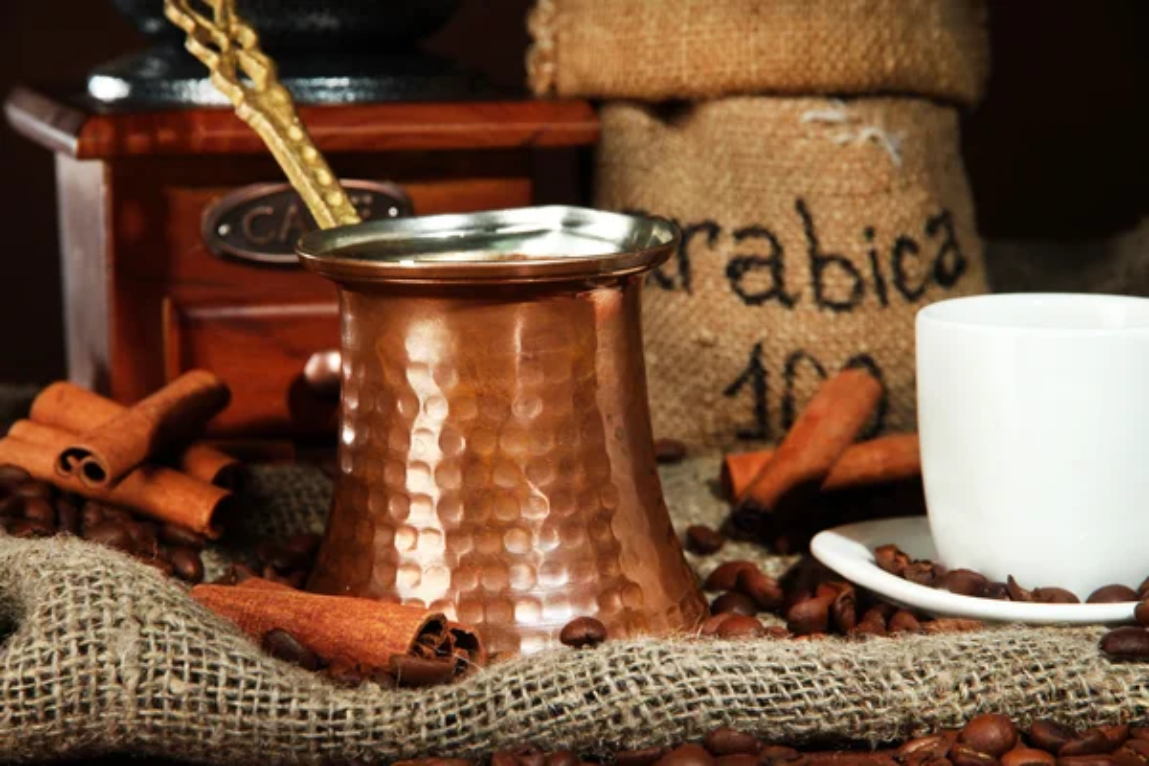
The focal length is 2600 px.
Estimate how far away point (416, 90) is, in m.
0.740
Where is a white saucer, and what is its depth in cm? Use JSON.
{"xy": [933, 600], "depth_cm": 56.2}
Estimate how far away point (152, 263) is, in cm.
71.1
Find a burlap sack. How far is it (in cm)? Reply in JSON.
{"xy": [788, 251], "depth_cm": 73.3}
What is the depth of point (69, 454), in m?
0.634
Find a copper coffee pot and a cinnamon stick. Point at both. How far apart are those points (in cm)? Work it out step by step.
Copper coffee pot: at (502, 426), depth: about 55.6 cm
Cinnamon stick: at (337, 625), depth: about 54.8 cm
Difference in the image plane: about 5.4 cm
Depth difference = 55.6 - 54.8 = 0.8 cm
Straight-line distance = sqrt(difference in the image plane^2 + depth difference^2) = sqrt(5.4^2 + 0.8^2) = 5.5 cm
